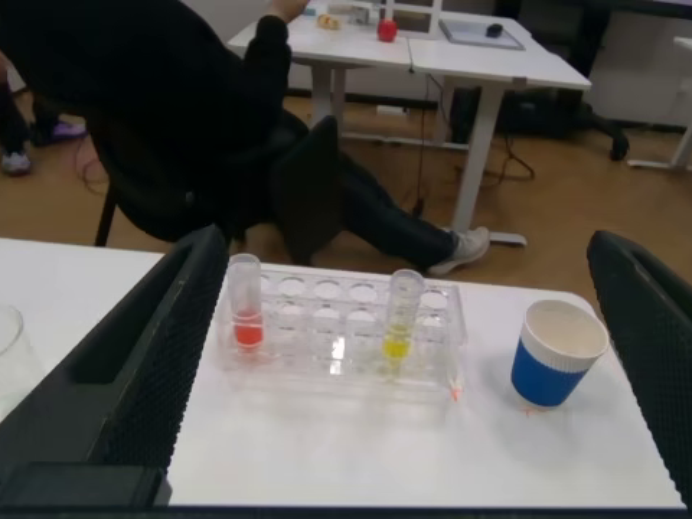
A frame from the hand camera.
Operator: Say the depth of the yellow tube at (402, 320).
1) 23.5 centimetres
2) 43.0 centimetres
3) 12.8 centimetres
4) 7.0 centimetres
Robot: 2) 43.0 centimetres
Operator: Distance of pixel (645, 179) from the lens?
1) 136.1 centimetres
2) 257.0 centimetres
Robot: 2) 257.0 centimetres
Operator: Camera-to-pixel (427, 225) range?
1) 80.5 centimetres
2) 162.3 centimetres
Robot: 2) 162.3 centimetres
